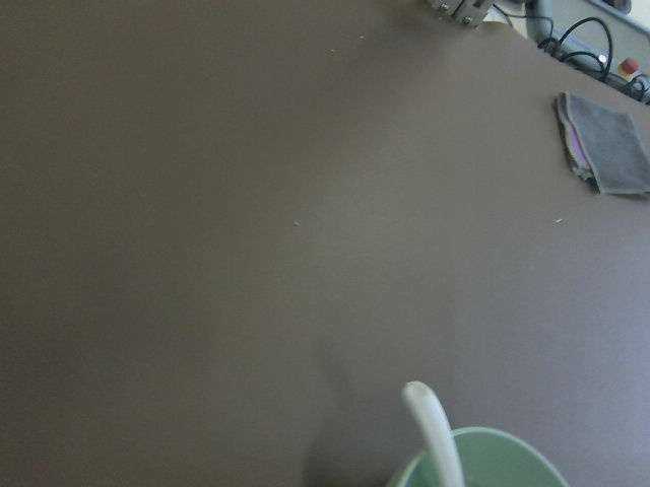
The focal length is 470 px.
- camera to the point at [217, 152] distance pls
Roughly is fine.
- about 33 centimetres
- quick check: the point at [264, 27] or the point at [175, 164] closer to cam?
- the point at [175, 164]
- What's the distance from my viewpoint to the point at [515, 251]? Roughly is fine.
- about 45 centimetres
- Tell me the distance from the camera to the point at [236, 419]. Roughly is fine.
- about 26 centimetres
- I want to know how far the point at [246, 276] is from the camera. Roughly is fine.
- about 30 centimetres
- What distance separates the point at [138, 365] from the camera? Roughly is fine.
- about 25 centimetres
